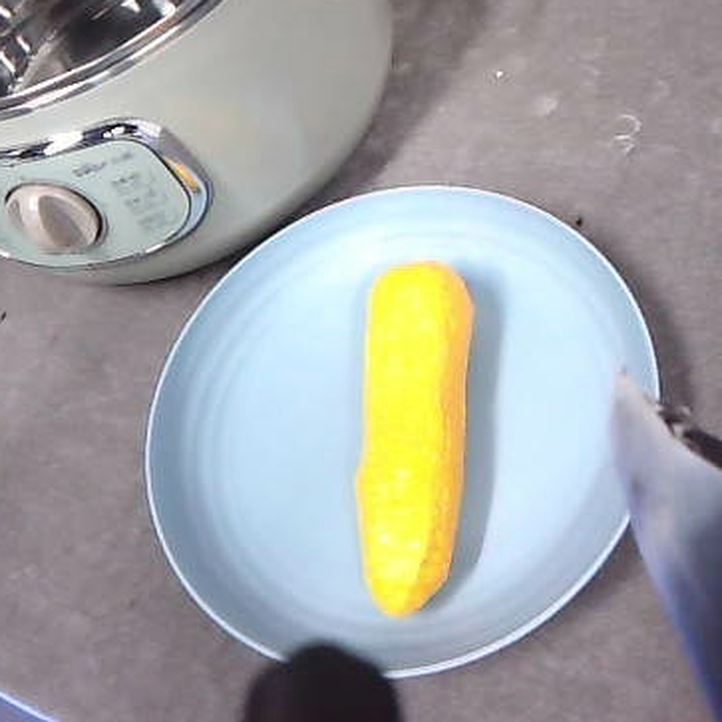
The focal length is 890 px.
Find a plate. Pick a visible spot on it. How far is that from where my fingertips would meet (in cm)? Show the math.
Where the fingertips would meet: at (307, 414), depth ≈ 13.4 cm
Plate: at (253, 426), depth ≈ 37.7 cm
Ahead = object depth − fingertip depth = 37.7 − 13.4 = 24.3 cm
Right of the fingertips ≈ -2.3 cm
Down from the fingertips ≈ 5.2 cm
Total distance = √(ahead² + right² + down²) = √(24.3² + (-2.3)² + 5.2²) = 25.0 cm
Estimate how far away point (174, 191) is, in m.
0.36
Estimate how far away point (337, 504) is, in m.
0.34
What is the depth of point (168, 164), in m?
0.36
